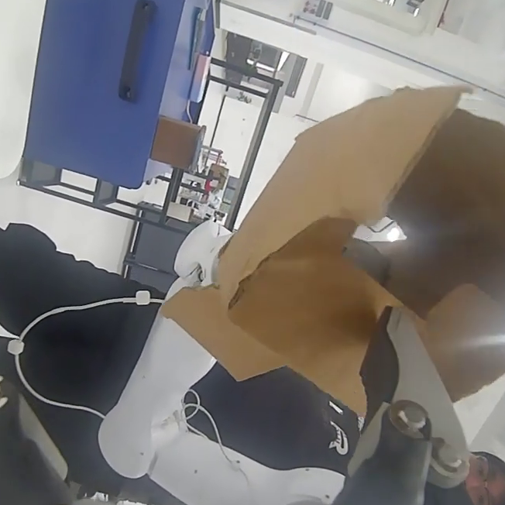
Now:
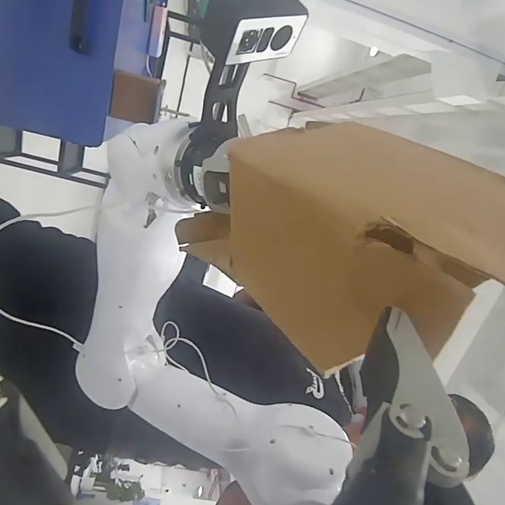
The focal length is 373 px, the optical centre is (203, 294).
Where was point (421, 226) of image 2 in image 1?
moved
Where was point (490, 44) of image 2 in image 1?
out of view
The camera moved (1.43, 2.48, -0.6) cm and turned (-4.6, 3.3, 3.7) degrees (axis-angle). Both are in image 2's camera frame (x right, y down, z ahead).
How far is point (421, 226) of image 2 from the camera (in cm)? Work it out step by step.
In image 1: it moved, so can't triangulate
Depth by eye ≈ 11.3 cm
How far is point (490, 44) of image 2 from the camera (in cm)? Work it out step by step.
In image 1: out of view, so can't triangulate
Depth by eye ≈ 451.2 cm
